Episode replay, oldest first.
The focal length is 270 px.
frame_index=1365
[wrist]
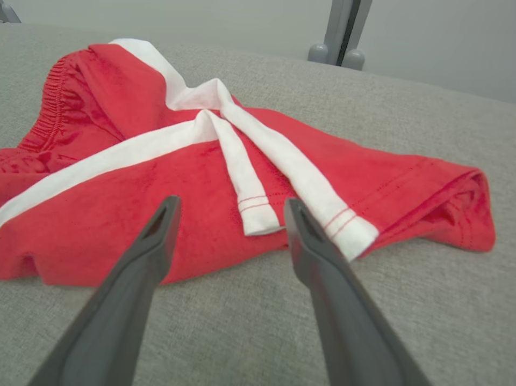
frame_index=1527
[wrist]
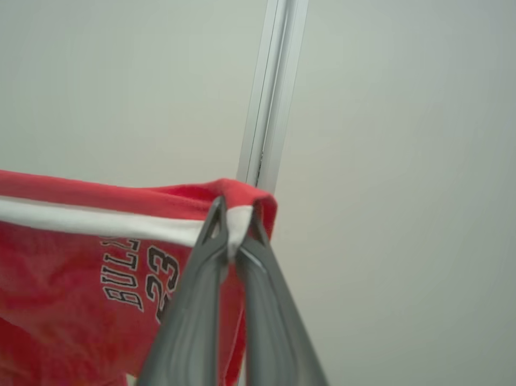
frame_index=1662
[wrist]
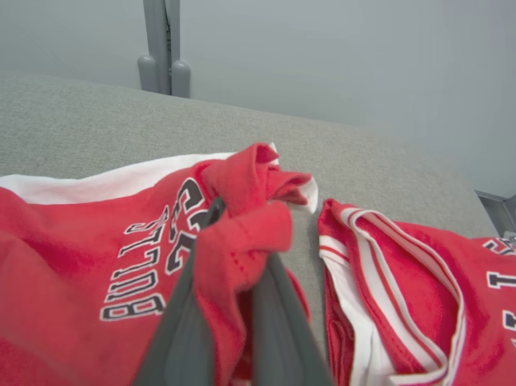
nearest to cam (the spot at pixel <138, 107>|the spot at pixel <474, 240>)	spot at pixel <474, 240>
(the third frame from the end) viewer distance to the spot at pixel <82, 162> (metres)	0.138
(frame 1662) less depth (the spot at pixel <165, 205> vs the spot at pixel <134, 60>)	spot at pixel <165, 205>
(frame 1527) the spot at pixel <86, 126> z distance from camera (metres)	0.454
